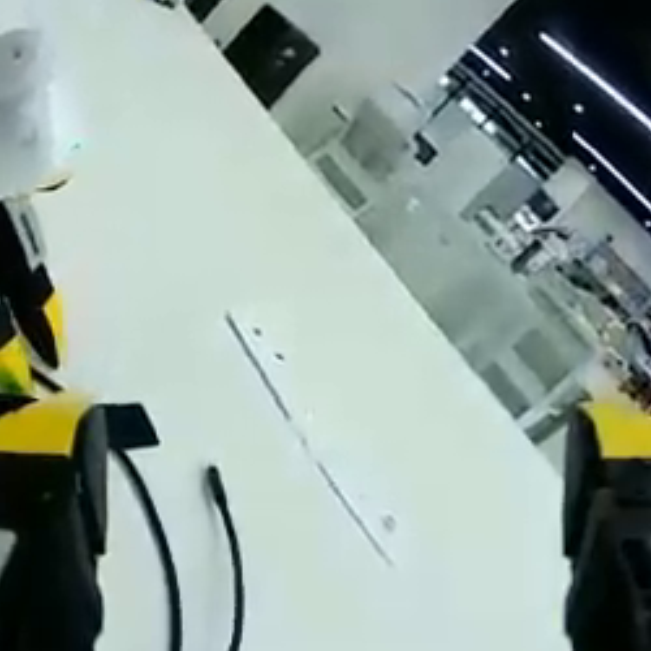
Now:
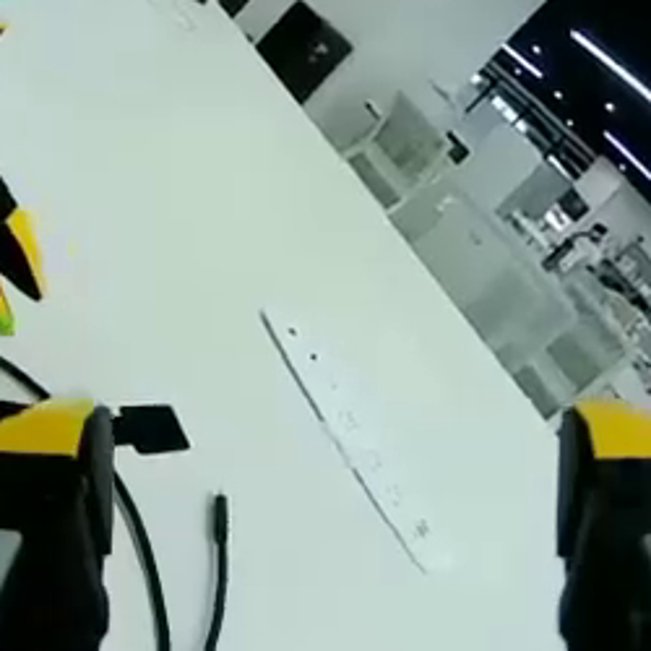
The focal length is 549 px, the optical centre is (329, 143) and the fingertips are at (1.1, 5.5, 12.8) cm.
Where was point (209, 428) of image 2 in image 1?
[178, 424]
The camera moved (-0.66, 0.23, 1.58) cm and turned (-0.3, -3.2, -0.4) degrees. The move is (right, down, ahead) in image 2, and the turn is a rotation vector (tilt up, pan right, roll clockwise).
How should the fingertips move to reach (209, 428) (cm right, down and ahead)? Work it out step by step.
In image 1: (178, 424)
Lens distortion: too large to triangulate
Estimated depth ≈ 33.6 cm
Right of the camera ≈ -8.3 cm
Down from the camera ≈ 19.6 cm
Offset = (right, down, depth) − fingertips = (-8.3, 19.6, 33.6) − (1.1, 5.5, 12.8) = (-9.4, 14.1, 20.8) cm
Would closing now pinch that exact spot? no
